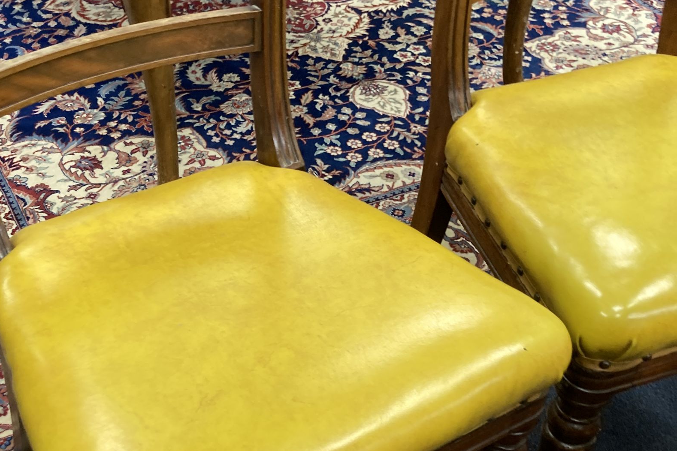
From where this photo was taken, how far away is the yellow leather seat cushion located at (241,364)?
a: 98 centimeters
b: 52 centimeters
c: 14 centimeters
d: 27 centimeters
a
Please tell me the depth of the mahogany dining chair located at (215,270) as seen from the camera.
a: 164 centimeters
b: 108 centimeters
b
Give me the direct distance from the yellow leather seat cushion located at (241,364) to the mahogany dining chair located at (215,270).
a: 3 centimeters
b: 13 centimeters
c: 6 centimeters
b
